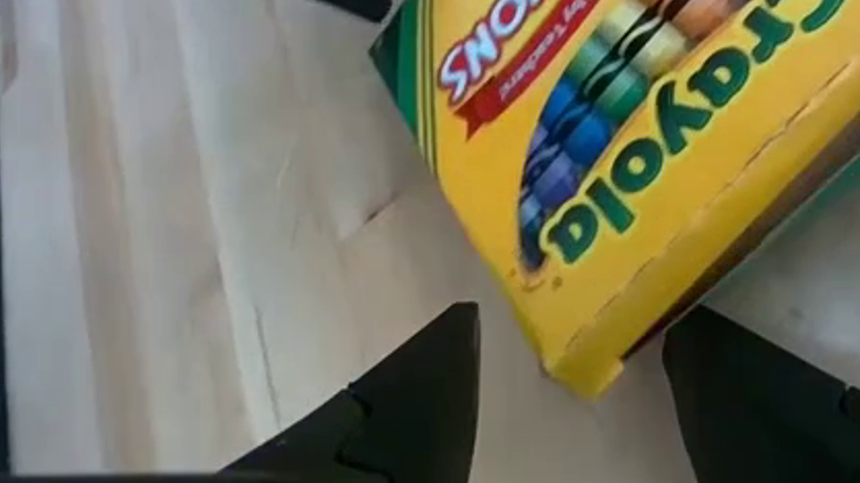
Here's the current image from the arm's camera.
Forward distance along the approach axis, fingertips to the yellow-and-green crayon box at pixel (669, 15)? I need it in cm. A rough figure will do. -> approximately 1 cm
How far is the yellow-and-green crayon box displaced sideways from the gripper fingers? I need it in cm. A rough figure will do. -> 1 cm to the right
